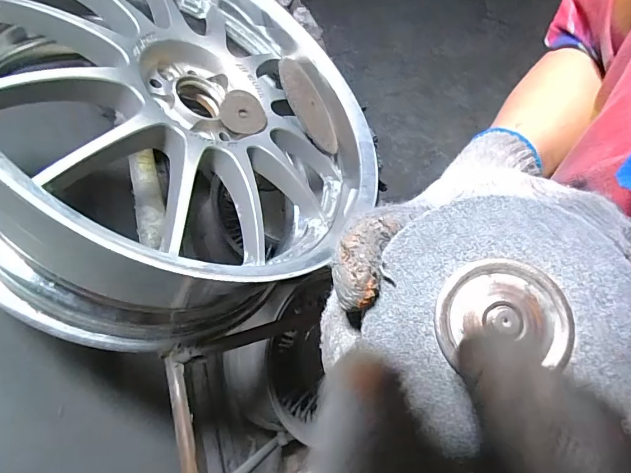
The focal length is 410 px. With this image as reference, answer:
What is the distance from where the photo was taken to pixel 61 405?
2.035 ft

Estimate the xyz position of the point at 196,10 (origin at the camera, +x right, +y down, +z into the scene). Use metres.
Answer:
(-0.171, -0.327, 0.596)

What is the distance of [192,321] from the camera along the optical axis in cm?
53.0

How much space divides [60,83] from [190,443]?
0.425 metres

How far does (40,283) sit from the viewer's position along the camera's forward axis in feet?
1.461

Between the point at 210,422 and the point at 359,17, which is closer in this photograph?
the point at 210,422

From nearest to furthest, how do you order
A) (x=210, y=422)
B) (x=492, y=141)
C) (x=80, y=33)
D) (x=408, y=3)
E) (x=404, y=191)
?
(x=492, y=141) < (x=80, y=33) < (x=210, y=422) < (x=404, y=191) < (x=408, y=3)

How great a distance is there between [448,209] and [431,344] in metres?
0.056

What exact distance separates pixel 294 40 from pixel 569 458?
0.654m

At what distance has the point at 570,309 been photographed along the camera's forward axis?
152mm

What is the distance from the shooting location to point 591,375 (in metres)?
0.145

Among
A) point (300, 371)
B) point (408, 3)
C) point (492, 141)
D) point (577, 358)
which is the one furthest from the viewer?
point (408, 3)

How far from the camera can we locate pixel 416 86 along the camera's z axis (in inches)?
56.93

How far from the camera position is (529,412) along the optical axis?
0.276ft

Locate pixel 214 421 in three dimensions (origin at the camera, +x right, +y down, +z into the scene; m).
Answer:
(-0.277, 0.514, 1.142)

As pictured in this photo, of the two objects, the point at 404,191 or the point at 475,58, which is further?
the point at 475,58

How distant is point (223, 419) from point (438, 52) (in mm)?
1398

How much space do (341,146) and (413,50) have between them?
1.040 metres

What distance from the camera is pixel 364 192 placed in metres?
0.541

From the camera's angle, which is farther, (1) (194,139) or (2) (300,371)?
(2) (300,371)

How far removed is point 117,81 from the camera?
40.6cm

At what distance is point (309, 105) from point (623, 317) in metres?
0.479

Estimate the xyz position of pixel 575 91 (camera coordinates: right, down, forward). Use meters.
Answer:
(0.204, -0.114, 0.315)
